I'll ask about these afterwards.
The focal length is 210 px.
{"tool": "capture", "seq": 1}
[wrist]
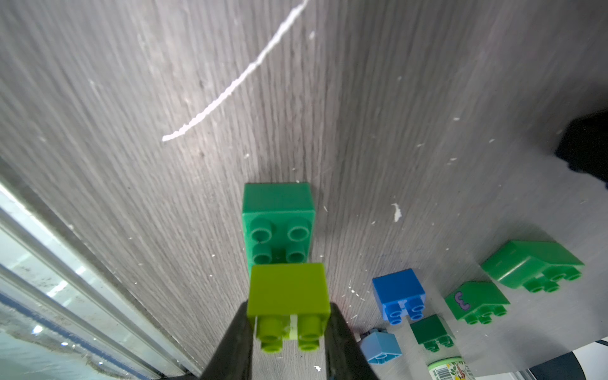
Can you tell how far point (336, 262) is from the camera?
approx. 0.150 m
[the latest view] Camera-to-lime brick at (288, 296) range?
approx. 0.078 m
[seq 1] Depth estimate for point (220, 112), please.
approx. 0.080 m
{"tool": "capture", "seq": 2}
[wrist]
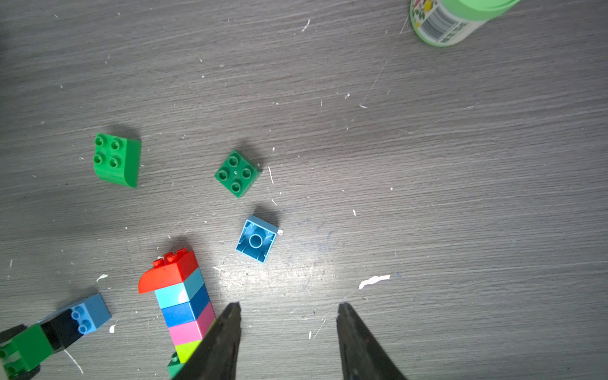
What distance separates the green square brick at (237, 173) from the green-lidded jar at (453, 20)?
approx. 0.209 m
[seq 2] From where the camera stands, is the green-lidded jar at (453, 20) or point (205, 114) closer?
the green-lidded jar at (453, 20)
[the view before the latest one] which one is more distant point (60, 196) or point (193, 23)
point (60, 196)
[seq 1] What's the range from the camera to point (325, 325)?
approx. 0.081 m
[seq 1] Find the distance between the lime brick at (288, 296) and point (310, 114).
approx. 0.065 m
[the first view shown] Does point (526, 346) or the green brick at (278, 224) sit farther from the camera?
point (526, 346)
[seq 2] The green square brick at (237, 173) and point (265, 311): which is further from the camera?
point (265, 311)
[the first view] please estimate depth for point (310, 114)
approx. 0.084 m
